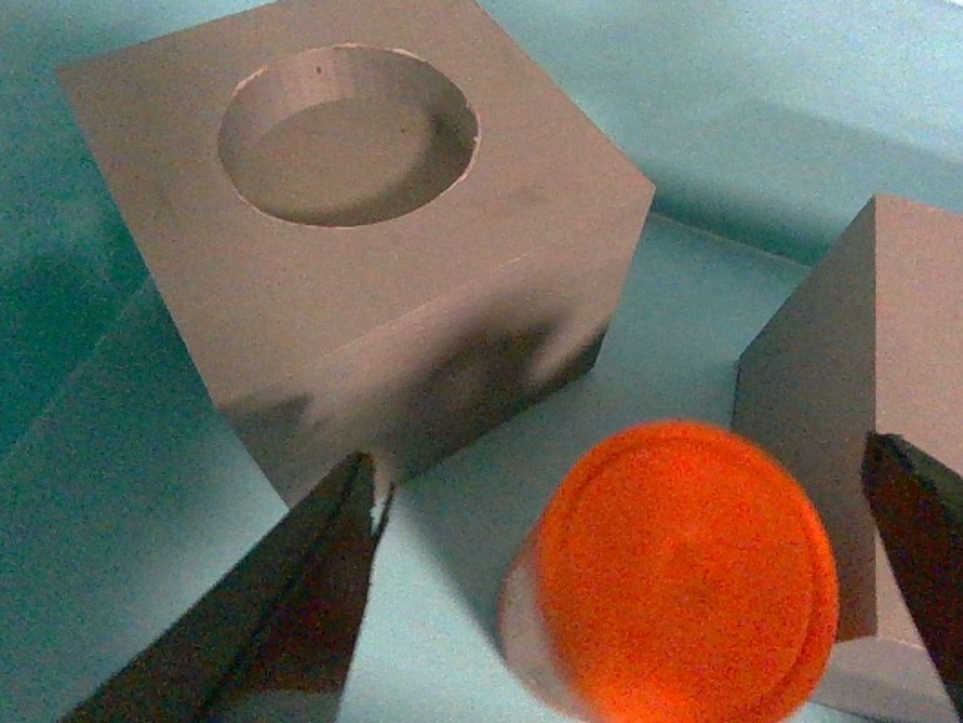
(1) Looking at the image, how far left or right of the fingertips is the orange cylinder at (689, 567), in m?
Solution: Right by 0.016 m.
